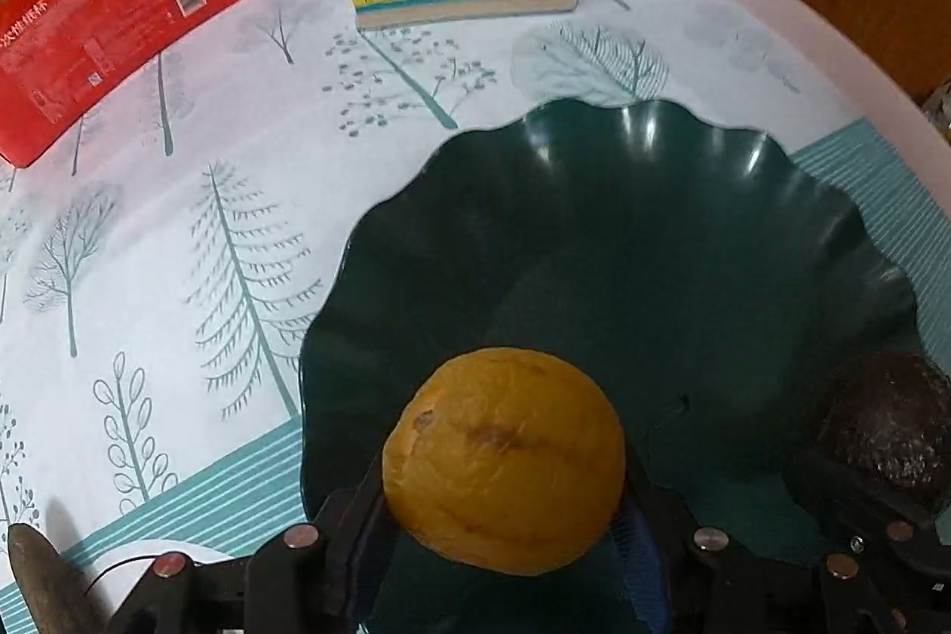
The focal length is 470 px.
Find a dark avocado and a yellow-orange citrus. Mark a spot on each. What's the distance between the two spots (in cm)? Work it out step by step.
Dark avocado: at (894, 418), depth ≈ 9.0 cm
Yellow-orange citrus: at (504, 459), depth ≈ 8.1 cm
Offset across the image ≈ 10.5 cm
Depth offset = 9.0 - 8.1 = 0.9 cm
Straight-line distance = √(offset across the image² + depth offset²) = √(10.5² + 0.9²) = 10.5 cm
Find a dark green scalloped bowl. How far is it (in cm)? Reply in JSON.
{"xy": [654, 247], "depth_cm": 16.7}
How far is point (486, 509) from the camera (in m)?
0.080
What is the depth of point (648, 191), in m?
0.172
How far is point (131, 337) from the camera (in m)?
0.161
